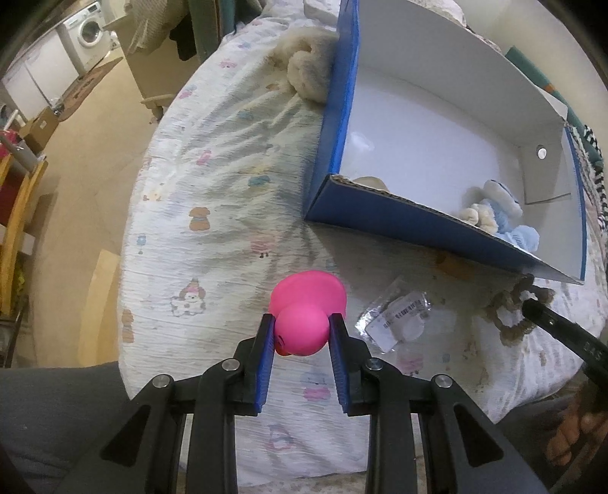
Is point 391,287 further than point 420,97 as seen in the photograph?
No

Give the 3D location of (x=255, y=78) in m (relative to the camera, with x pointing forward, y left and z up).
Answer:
(0.233, 0.059, 0.232)

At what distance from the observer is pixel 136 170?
699 mm

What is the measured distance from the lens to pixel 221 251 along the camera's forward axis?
18.3cm

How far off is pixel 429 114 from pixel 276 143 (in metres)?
0.195

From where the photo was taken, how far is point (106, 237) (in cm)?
62.9

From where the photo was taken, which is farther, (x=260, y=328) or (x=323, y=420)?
(x=323, y=420)

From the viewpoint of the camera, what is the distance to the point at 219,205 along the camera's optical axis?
0.193m

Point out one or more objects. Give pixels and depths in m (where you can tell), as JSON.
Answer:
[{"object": "pink soft toy", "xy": [304, 315], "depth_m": 0.108}, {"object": "wooden rack", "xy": [15, 213]}, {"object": "clear plastic packet", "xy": [399, 315]}, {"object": "fluffy cream plush", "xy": [308, 72], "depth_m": 0.199}]

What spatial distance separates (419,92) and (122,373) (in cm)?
44.1

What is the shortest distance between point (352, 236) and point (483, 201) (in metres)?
0.166

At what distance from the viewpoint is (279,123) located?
0.745ft

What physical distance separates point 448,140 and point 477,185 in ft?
0.214

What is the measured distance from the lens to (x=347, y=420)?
0.155 meters

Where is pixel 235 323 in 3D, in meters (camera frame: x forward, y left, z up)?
(0.170, 0.051, -0.050)

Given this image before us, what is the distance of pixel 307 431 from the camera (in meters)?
0.150

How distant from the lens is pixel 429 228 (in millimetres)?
129

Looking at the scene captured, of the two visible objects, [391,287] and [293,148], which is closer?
[391,287]
